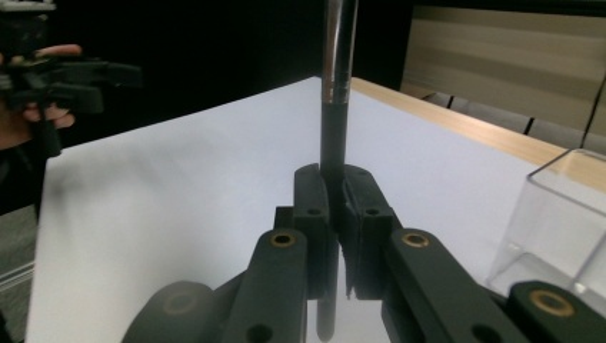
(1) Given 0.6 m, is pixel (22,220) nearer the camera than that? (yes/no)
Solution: No.
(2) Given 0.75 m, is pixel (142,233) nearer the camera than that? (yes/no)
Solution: Yes.
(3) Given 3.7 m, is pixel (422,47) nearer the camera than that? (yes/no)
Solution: Yes.
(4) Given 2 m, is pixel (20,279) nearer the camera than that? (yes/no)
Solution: Yes.
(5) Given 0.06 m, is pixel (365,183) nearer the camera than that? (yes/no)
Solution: No.
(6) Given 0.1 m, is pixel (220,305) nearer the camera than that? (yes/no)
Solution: Yes.
